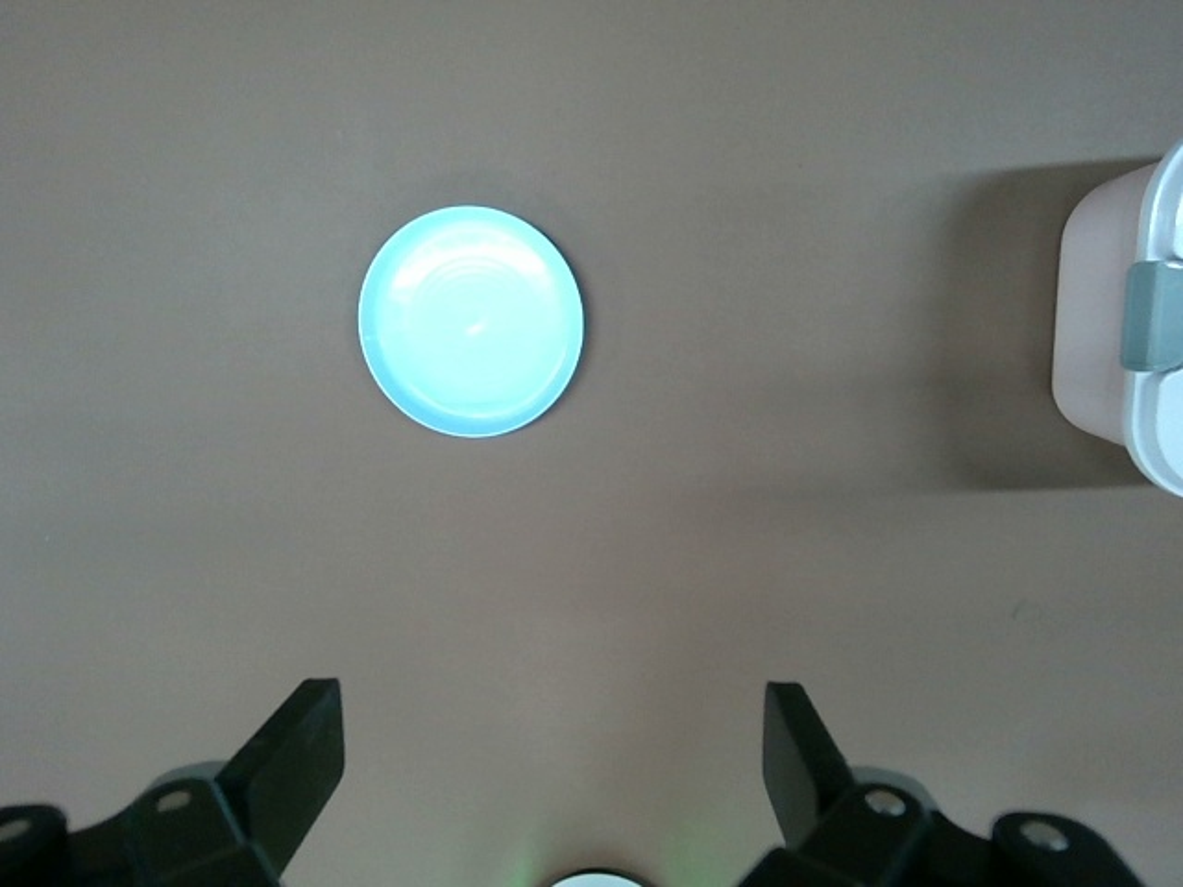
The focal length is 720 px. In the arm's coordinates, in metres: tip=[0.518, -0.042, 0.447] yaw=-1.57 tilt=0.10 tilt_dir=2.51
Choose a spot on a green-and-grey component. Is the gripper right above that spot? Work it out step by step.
Green-and-grey component: at (1152, 333)
Where the gripper would land: (615, 436)
Error right in the picture ~ 0.324 m
Error up in the picture ~ 0.083 m
Picture right, in the arm's axes = (cos(yaw), sin(yaw)) = (cos(-1.57), sin(-1.57)) = (0.001, -1.000)
Picture up, in the arm's axes = (-sin(yaw), cos(yaw)) = (1.000, 0.001)
Move = error right * picture right + error up * picture up = 0.324 * (0.001, -1.000) + 0.083 * (1.000, 0.001) = (0.083, -0.324) m
New position = tip + move = (0.518, -0.042) + (0.083, -0.324) = (0.601, -0.366) m
Distance to move = sqrt(0.083**2 + (-0.324)**2) = 0.334 m
Lined up (within 0.02 m)? 0.334 >= 0.02, so no
